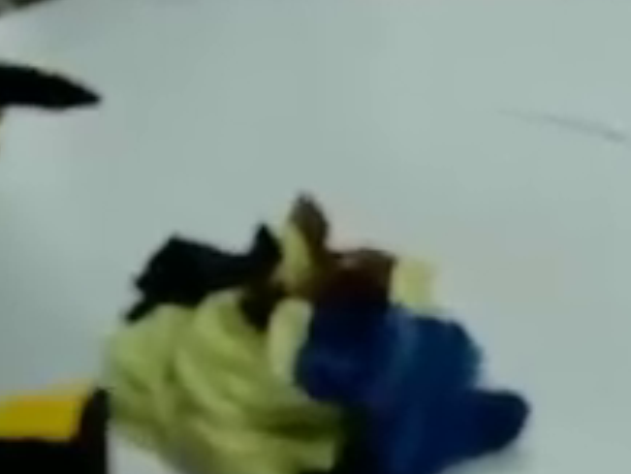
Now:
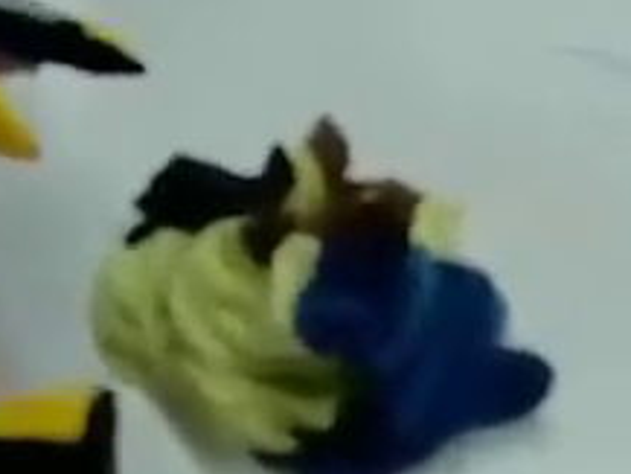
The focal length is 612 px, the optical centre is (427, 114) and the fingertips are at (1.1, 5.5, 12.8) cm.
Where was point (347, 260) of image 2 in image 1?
[333, 320]
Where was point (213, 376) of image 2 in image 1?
[223, 431]
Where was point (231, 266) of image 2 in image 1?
[230, 332]
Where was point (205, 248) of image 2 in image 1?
[204, 319]
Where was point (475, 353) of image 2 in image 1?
[454, 396]
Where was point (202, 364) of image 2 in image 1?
[211, 421]
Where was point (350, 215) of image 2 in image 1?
[334, 280]
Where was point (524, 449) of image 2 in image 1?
out of view
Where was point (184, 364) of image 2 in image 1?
[194, 422]
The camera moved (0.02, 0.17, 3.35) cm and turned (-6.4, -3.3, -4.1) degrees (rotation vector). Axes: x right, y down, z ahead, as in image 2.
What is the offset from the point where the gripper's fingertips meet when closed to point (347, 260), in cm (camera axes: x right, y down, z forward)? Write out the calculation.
In image 1: (333, 320)
Lens distortion: too large to triangulate
Estimated depth ≈ 22.9 cm
Right of the camera ≈ -3.1 cm
Down from the camera ≈ 5.6 cm
From the fingertips = (right, down, depth) − fingertips = (-3.1, 5.6, 22.9) − (1.1, 5.5, 12.8) = (-4.2, 0.1, 10.1) cm
Is that point where the fingertips would close? no
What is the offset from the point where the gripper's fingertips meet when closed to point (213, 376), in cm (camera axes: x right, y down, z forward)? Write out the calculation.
In image 1: (223, 431)
Lens distortion: too large to triangulate
Estimated depth ≈ 21.7 cm
Right of the camera ≈ -8.5 cm
Down from the camera ≈ 10.4 cm
From the fingertips = (right, down, depth) − fingertips = (-8.5, 10.4, 21.7) − (1.1, 5.5, 12.8) = (-9.6, 4.9, 8.9) cm
Is that point where the fingertips would close? no
